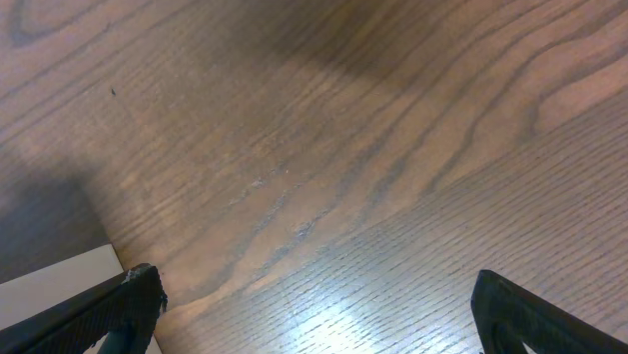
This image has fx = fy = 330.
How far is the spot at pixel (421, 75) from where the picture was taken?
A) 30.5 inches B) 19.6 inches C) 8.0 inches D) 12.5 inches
C) 8.0 inches
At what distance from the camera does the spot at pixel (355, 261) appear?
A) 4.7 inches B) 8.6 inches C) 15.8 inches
B) 8.6 inches
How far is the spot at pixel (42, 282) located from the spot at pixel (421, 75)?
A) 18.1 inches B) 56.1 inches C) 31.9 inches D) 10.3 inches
D) 10.3 inches
